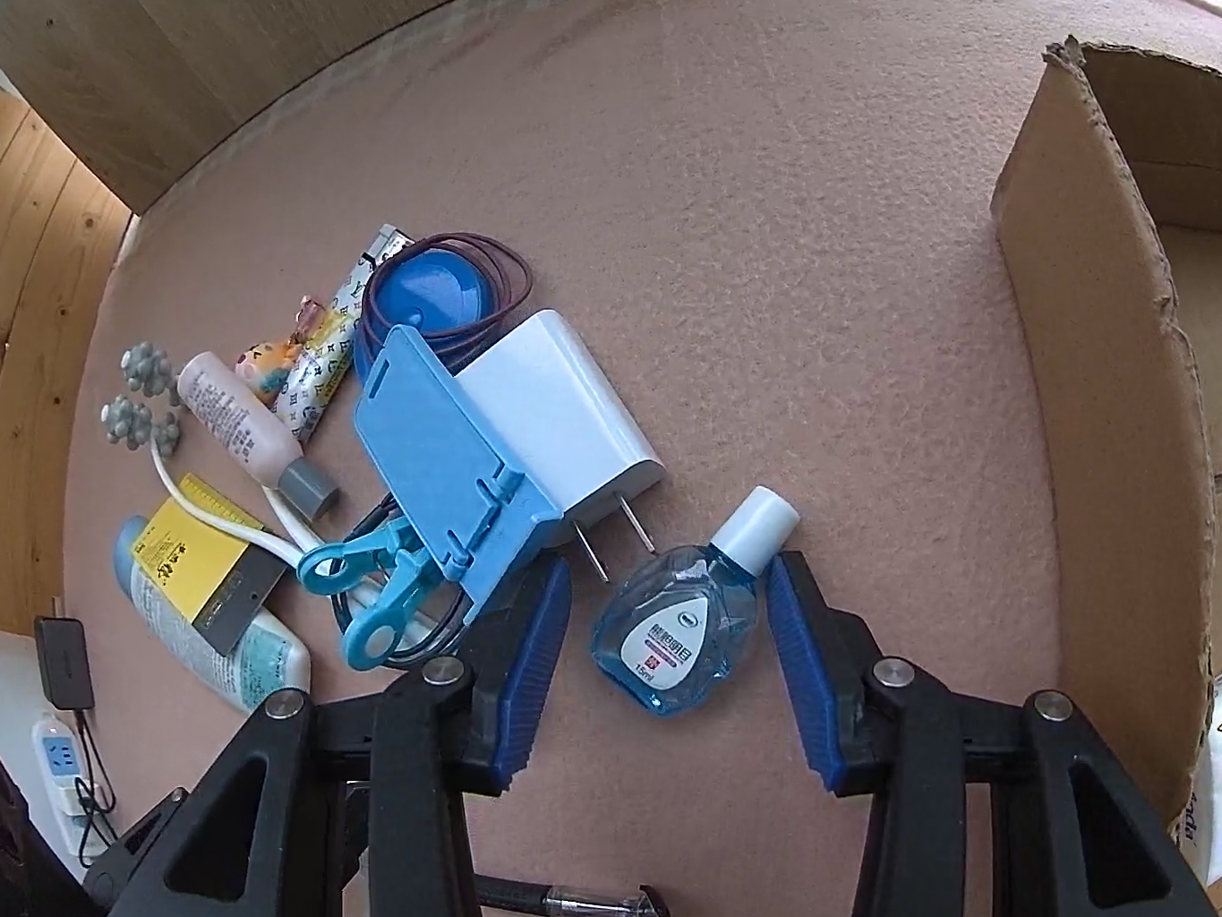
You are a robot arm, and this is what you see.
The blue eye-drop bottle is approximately 2.5 cm in width.
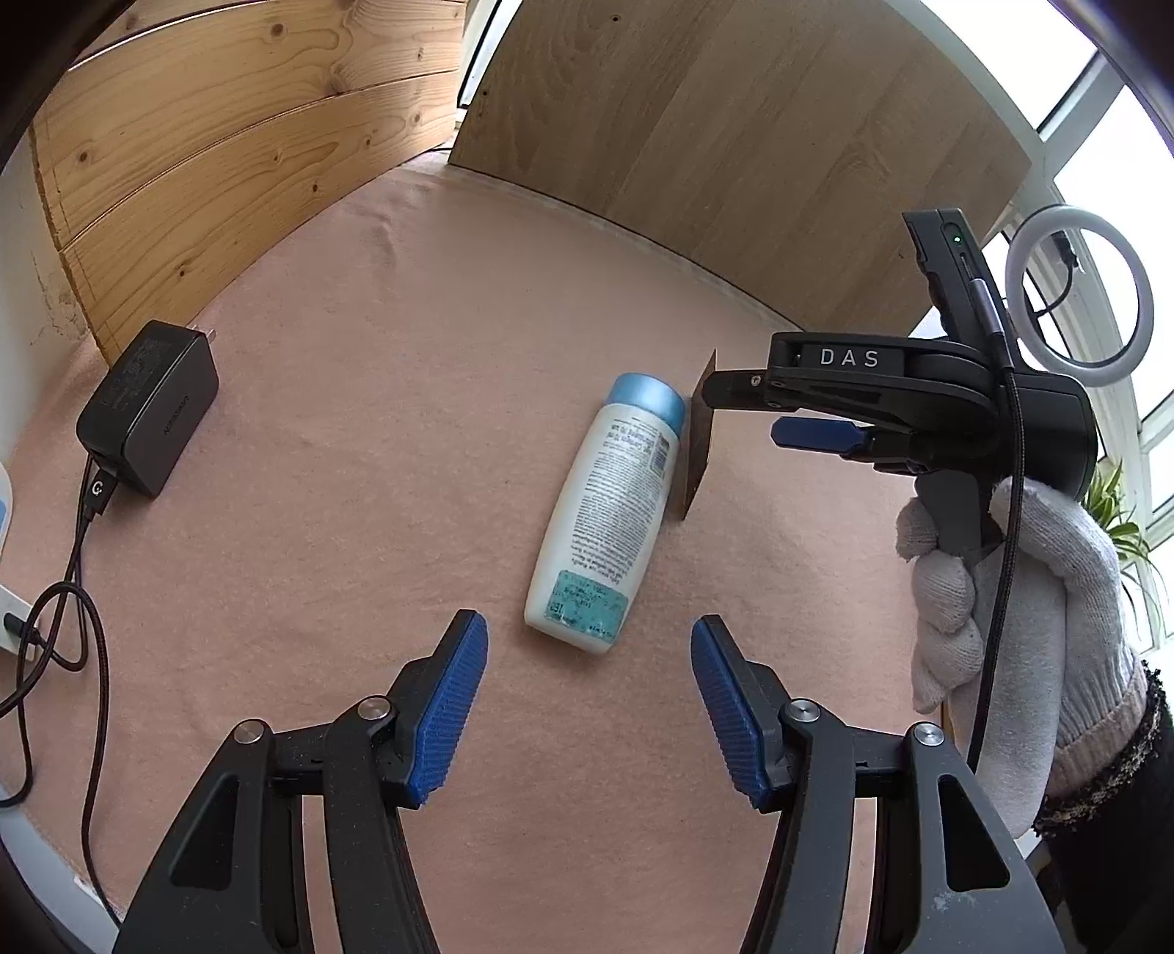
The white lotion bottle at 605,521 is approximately 4.4 cm in width.
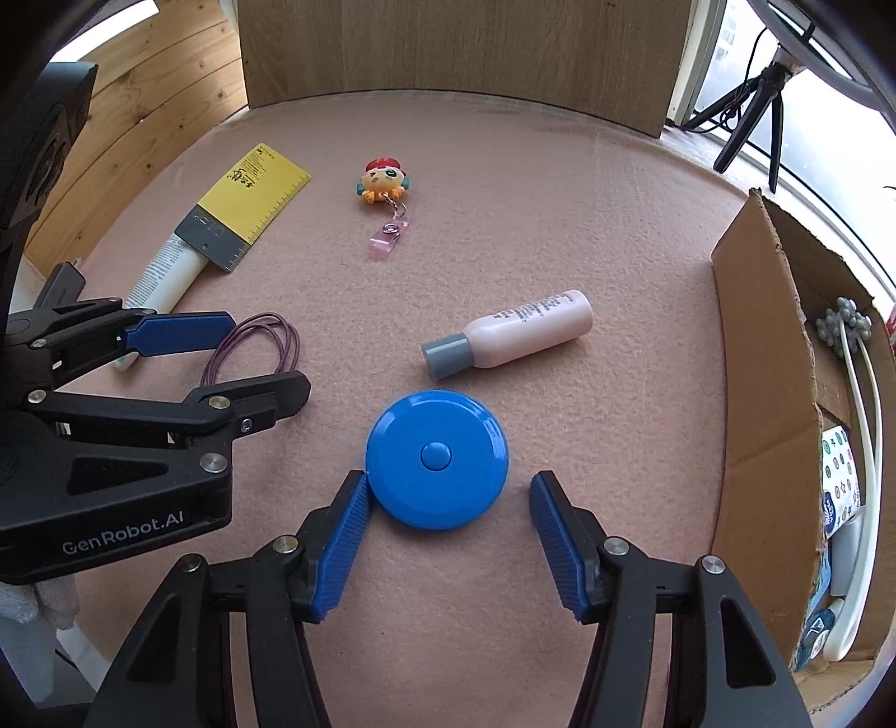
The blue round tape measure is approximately 4.7 cm in width.
